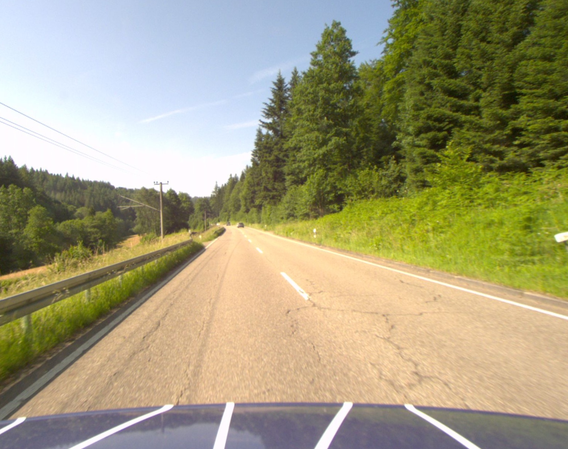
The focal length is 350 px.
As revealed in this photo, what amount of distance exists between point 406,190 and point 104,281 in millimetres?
38964

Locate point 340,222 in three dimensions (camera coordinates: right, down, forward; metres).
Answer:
(3.65, -0.09, 25.07)

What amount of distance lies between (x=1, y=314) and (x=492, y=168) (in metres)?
29.5

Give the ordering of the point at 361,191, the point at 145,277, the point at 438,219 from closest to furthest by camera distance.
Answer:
the point at 145,277 < the point at 438,219 < the point at 361,191

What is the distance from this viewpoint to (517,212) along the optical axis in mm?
10872

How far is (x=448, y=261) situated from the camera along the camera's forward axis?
1102 cm

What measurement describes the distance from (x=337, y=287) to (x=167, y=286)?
4665 mm

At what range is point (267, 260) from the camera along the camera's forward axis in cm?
1571

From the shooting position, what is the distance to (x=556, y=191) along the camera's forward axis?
12808 mm

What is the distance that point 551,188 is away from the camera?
1201cm

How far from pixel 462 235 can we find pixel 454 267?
10.5ft

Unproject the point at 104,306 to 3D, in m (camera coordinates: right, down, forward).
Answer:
(-3.49, 1.57, 6.21)

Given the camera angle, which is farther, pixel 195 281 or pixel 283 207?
pixel 283 207

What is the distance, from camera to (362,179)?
3821cm

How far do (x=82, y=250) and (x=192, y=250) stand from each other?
2237cm

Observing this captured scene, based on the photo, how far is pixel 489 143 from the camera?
28.9 meters

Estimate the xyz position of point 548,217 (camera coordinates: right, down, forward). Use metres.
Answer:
(6.74, -0.18, 10.34)

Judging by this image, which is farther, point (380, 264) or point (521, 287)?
point (380, 264)

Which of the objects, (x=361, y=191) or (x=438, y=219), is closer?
(x=438, y=219)

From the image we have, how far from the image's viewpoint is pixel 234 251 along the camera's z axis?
2130 cm

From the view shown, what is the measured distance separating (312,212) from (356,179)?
13.3 metres

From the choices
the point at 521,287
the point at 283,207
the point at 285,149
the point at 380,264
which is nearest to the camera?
the point at 521,287

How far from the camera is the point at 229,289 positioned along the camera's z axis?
8.91 meters
